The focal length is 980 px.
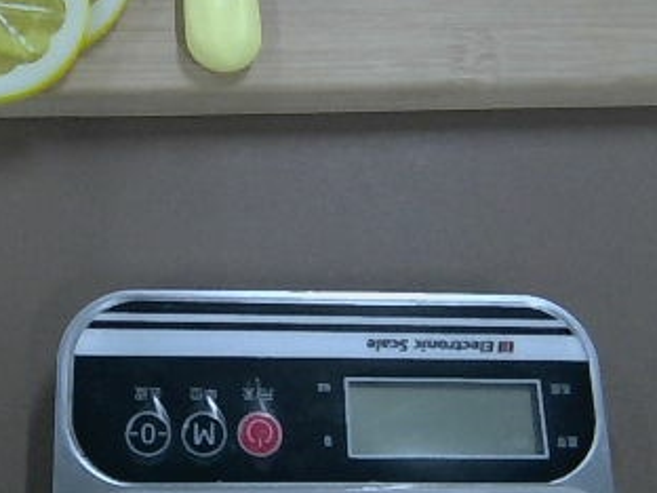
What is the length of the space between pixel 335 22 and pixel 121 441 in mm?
141

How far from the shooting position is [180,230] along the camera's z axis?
0.935 feet

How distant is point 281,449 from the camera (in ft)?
0.82

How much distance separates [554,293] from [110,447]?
0.469 feet

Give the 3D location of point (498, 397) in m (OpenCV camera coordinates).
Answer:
(0.045, 0.040, 0.269)

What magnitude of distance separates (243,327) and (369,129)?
0.276ft

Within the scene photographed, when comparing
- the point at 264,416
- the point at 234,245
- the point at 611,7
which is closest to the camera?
the point at 264,416

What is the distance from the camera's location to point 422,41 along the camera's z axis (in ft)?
1.00

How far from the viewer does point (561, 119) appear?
0.33 metres

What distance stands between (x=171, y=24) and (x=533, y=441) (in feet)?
0.51

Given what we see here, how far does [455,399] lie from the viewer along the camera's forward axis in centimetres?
26.6

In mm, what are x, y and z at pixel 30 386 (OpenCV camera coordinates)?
(-82, 39, 261)

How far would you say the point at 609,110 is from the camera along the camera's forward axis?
331mm

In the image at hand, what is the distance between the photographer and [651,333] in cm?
31.0

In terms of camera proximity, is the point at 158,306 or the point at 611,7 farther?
the point at 611,7

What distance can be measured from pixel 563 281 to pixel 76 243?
146 millimetres

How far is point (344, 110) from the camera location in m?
0.31

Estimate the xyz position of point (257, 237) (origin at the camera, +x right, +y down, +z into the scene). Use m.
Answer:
(-0.021, -0.003, 0.290)

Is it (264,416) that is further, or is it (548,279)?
(548,279)

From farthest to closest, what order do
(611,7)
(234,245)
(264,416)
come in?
(611,7)
(234,245)
(264,416)

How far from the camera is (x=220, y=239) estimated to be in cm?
28.7

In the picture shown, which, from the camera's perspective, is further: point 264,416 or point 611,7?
point 611,7

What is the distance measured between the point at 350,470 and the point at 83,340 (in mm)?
77
